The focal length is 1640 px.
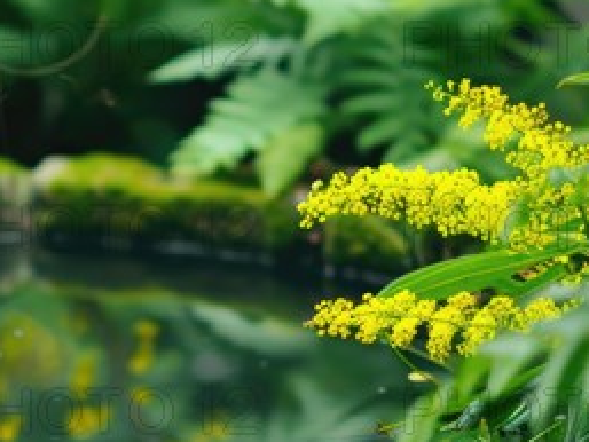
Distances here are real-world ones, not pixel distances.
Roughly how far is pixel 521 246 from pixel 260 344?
150cm

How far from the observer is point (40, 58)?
21.2 feet

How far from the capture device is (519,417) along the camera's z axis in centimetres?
289

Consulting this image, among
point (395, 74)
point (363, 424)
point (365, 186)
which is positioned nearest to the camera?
point (365, 186)

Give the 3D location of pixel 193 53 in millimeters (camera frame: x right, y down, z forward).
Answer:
(-353, -585, 5744)

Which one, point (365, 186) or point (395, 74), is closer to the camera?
point (365, 186)

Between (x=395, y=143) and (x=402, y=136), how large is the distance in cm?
5

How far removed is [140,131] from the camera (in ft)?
20.4

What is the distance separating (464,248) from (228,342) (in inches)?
38.7

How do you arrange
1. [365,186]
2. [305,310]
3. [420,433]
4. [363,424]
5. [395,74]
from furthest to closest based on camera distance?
1. [395,74]
2. [305,310]
3. [363,424]
4. [365,186]
5. [420,433]

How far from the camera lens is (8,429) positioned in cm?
331

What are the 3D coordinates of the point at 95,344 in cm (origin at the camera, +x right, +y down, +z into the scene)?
(-51, 32, 417)

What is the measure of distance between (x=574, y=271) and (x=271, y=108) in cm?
272

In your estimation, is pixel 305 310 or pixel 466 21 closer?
pixel 305 310

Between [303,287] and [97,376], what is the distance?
1.29 metres

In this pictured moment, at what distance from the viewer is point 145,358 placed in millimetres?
4023

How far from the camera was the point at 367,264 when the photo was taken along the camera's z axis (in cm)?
513

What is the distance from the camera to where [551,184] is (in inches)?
104

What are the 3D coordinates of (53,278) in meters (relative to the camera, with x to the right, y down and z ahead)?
(-0.75, 0.18, 5.08)

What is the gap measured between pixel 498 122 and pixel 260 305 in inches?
84.4

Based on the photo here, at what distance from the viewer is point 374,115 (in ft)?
19.3

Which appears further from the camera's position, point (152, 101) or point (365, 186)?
point (152, 101)

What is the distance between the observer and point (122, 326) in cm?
437
